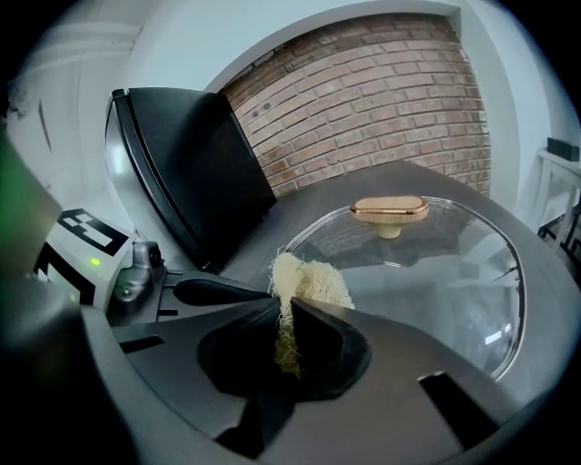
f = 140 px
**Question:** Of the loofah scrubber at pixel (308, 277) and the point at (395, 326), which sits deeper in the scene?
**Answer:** the loofah scrubber at pixel (308, 277)

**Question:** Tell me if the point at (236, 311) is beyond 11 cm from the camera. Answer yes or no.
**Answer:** no

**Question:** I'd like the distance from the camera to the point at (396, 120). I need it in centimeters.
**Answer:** approx. 38.4 cm

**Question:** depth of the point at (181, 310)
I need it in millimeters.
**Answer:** approx. 75 mm

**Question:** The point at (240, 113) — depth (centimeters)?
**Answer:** approx. 56.6 cm

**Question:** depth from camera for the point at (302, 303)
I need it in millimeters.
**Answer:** approx. 91 mm

